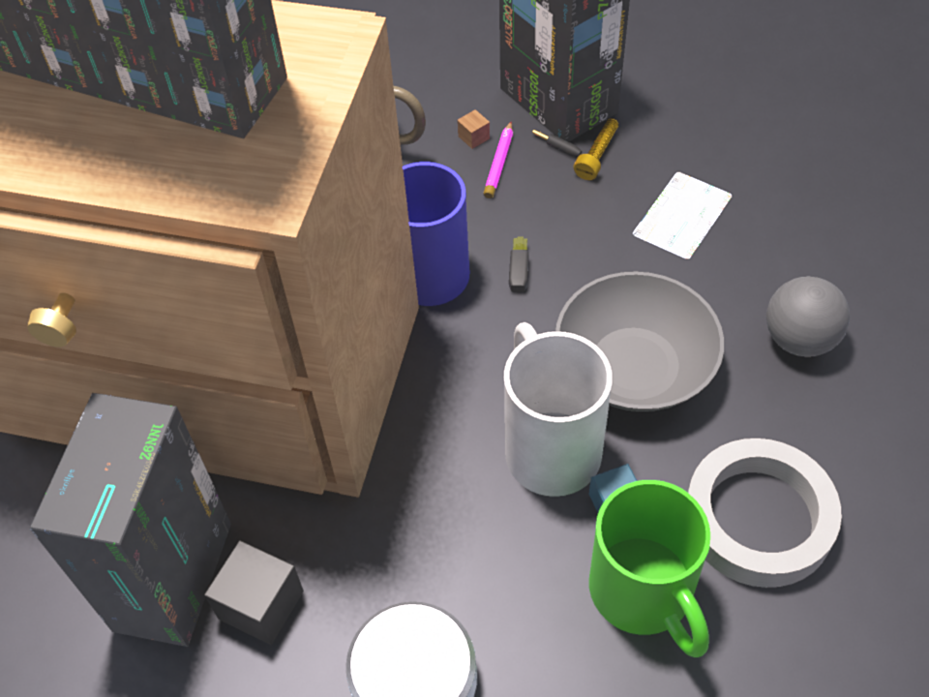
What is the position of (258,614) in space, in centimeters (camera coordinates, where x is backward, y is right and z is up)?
(-74.9, -13.6, -17.6)

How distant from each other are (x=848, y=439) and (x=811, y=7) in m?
0.504

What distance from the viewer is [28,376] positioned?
30.72 inches

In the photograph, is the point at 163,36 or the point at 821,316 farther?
the point at 821,316

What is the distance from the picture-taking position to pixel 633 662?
0.767m

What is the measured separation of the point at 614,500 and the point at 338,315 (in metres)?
0.218

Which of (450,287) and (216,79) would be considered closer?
(216,79)

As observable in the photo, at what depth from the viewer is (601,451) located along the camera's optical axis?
83.1 cm

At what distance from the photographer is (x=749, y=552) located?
2.570ft

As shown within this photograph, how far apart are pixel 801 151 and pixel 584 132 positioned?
0.649 feet

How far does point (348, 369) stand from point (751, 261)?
390 mm

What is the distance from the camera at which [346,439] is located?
2.561 ft

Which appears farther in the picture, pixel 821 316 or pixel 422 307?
pixel 422 307

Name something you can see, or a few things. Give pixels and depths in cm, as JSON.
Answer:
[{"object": "bolt", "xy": [590, 160], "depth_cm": 100.2}, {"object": "box", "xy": [134, 518], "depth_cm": 66.3}]

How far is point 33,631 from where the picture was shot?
0.794 m

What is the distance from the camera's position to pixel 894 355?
0.900 m

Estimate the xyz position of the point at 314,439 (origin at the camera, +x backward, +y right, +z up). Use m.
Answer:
(-0.785, -0.103, -0.063)

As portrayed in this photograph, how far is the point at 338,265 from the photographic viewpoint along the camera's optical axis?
0.688 m
